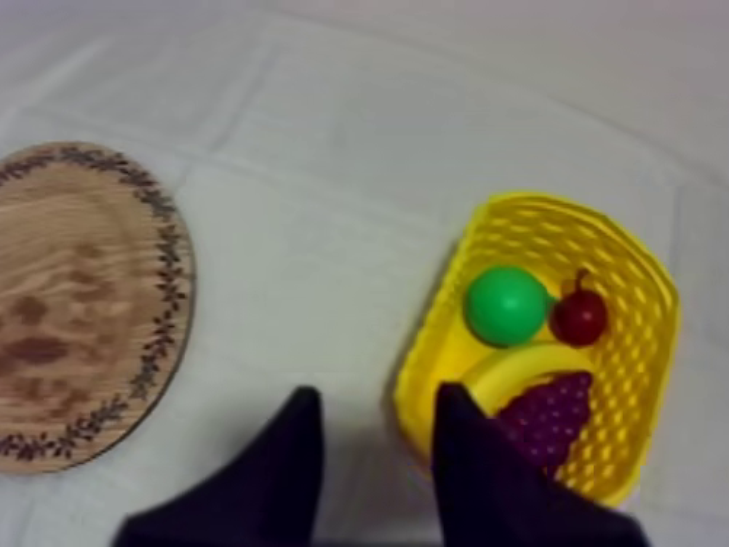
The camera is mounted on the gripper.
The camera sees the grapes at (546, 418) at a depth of 0.389 metres.
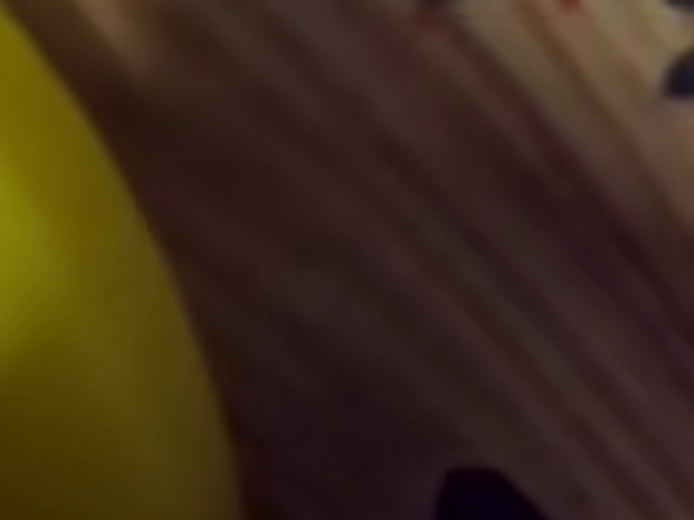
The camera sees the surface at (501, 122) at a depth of 0.127 metres.
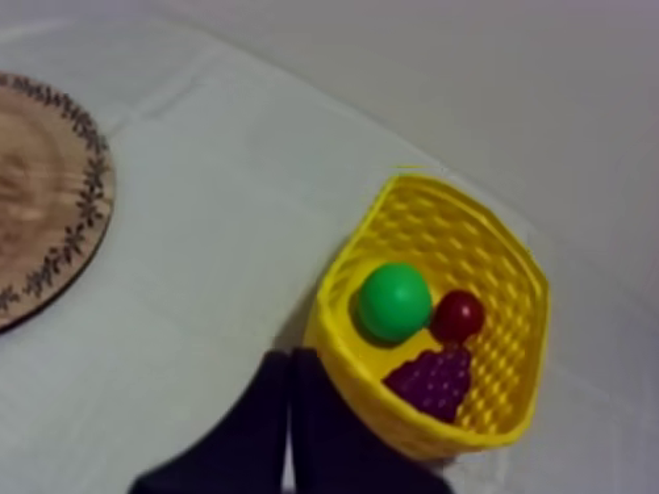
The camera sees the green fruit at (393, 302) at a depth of 0.415 metres.
